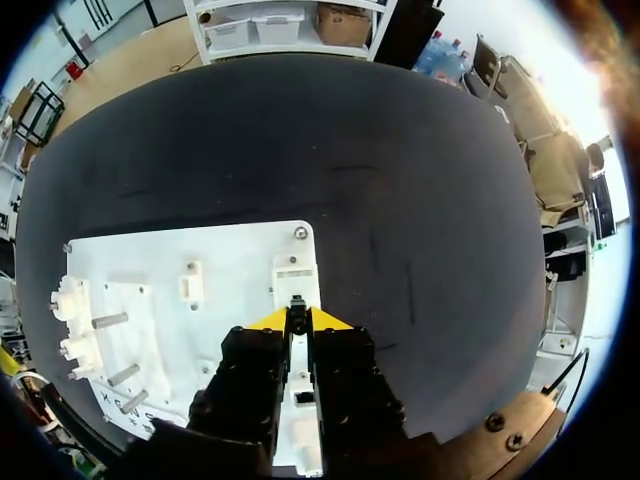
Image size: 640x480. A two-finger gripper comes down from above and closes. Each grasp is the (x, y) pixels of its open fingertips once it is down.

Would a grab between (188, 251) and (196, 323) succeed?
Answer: Yes

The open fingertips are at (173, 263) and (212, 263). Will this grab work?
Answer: No

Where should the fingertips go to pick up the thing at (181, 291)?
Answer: [[173, 286], [213, 288]]

